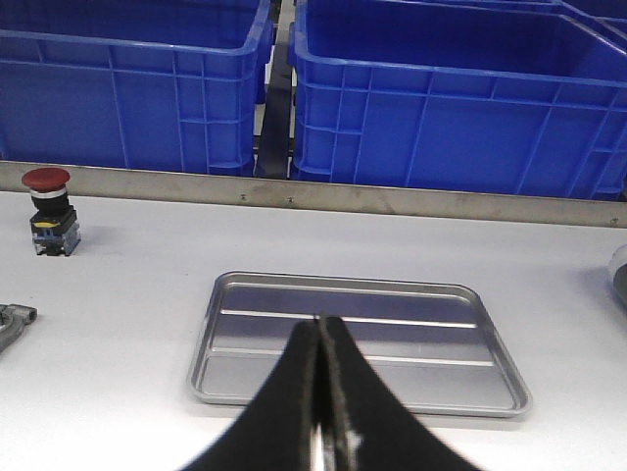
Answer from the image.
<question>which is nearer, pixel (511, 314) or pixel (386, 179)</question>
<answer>Pixel (511, 314).</answer>
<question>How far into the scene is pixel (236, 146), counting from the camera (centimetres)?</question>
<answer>55.7 cm.</answer>
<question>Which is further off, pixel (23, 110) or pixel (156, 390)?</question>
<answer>Pixel (23, 110).</answer>
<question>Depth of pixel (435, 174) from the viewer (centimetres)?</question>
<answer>58.1 cm.</answer>
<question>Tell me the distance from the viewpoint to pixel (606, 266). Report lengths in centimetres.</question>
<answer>52.2 cm.</answer>
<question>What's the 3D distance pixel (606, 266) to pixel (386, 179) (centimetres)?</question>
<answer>25.5 cm.</answer>
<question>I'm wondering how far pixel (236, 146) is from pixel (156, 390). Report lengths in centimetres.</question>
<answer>30.5 cm.</answer>
